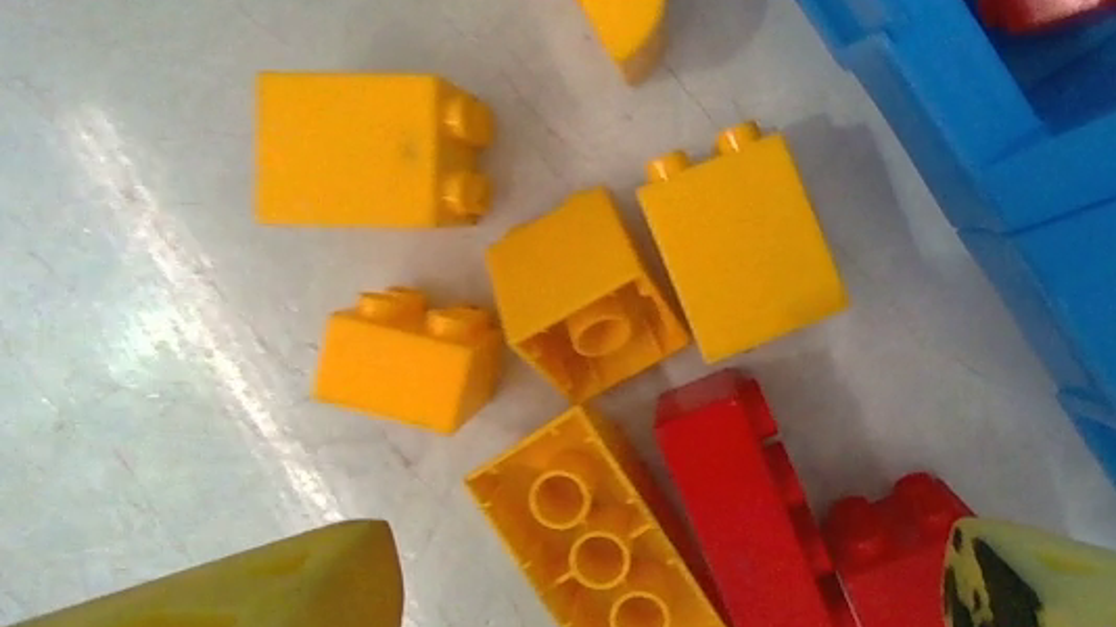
<question>If this photo were flipped vertically, which side of the red lego at (740, 492) would the yellow brick at (356, 149) appear on, left or right?
Options: right | left</question>
<answer>left</answer>
<question>After a left-right mirror of this image, would the yellow brick at (356, 149) sit in the left or right half?
Options: right | left</question>
<answer>right</answer>
<question>Once the picture is rotated 180 degrees, which would have the smaller top-origin y pixel value, the yellow brick at (356, 149) or the red lego at (740, 492)?
Options: the red lego | the yellow brick</question>
<answer>the red lego</answer>
